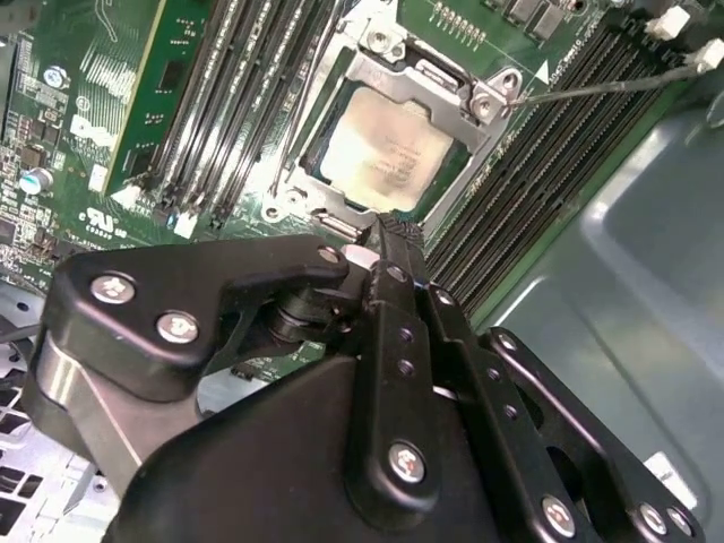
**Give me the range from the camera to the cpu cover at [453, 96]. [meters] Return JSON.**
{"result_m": 0.163}

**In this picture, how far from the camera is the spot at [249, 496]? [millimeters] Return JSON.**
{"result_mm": 55}

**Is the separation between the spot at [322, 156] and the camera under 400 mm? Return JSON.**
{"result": true}

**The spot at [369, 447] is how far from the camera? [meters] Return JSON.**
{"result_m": 0.062}

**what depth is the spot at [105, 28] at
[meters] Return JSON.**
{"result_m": 0.158}

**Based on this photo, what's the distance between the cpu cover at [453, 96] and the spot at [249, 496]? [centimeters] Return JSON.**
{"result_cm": 14.9}

